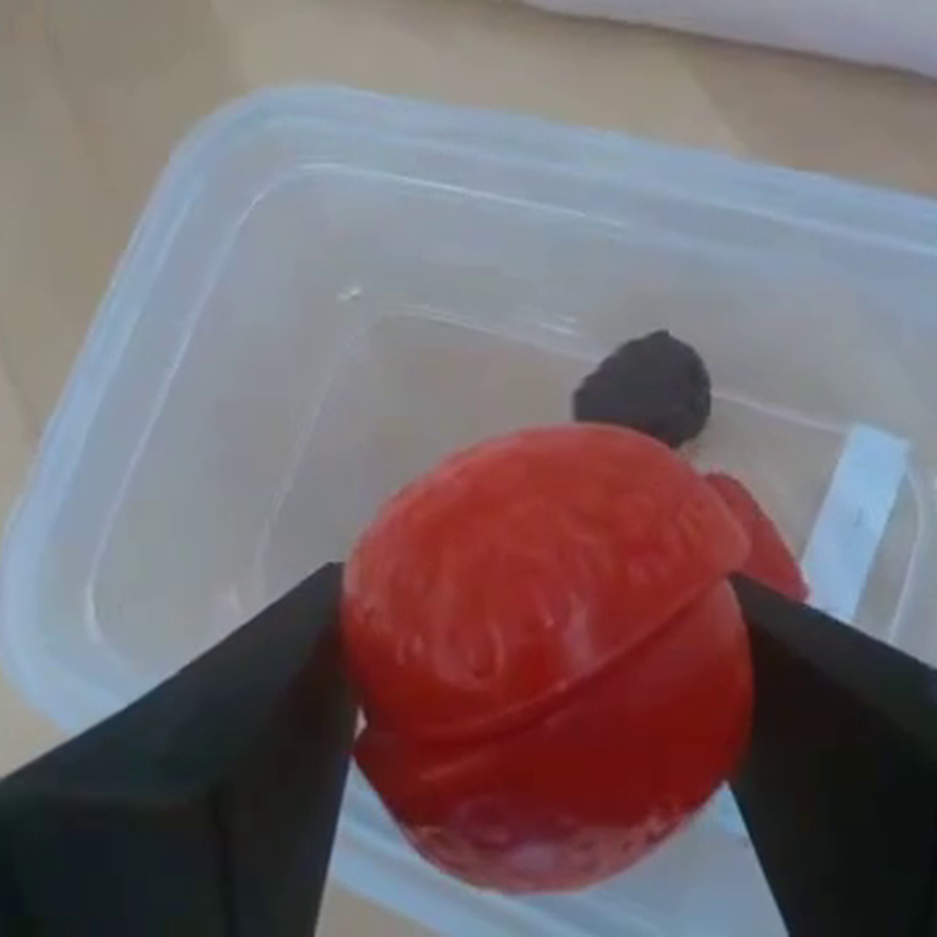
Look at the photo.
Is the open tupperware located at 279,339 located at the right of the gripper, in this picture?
Nope

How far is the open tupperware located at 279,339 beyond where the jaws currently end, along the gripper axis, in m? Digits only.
0.087

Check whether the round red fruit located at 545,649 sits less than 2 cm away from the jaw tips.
Nope

